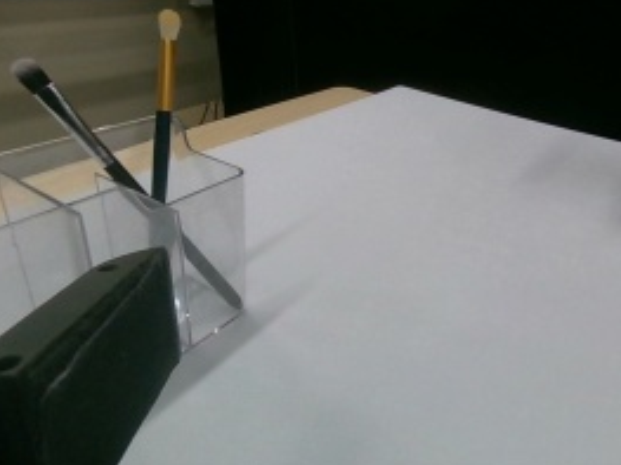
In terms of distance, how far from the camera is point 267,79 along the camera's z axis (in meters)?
1.608

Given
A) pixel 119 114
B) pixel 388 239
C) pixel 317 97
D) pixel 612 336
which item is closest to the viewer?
pixel 612 336

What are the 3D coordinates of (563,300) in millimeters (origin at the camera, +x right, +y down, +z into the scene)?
(163, 44, 314)

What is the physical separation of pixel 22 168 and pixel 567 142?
0.540 metres

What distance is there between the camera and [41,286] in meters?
0.192

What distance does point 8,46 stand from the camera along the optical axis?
1421mm

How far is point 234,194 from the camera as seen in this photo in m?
0.252

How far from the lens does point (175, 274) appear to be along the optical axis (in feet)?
0.793

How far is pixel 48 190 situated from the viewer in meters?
0.240

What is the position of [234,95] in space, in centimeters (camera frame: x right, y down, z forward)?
(-22.1, -40.9, 156.0)

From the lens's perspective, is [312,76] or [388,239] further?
[312,76]

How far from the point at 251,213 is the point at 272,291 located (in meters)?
0.099

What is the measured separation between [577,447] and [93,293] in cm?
22.9

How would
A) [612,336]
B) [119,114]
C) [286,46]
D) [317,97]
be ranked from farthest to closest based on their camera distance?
[119,114] > [286,46] > [317,97] > [612,336]

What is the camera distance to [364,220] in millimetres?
395

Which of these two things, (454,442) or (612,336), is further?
(612,336)

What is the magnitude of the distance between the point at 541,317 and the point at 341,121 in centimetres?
36.0

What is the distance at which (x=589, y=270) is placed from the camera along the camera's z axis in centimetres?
34.4

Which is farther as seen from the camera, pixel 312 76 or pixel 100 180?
pixel 312 76

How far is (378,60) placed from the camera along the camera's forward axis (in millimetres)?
1516

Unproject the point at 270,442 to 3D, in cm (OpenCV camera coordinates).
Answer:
(-1.7, 9.1, 22.4)

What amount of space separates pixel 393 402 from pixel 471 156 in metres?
0.341

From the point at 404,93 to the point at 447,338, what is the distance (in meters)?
0.502
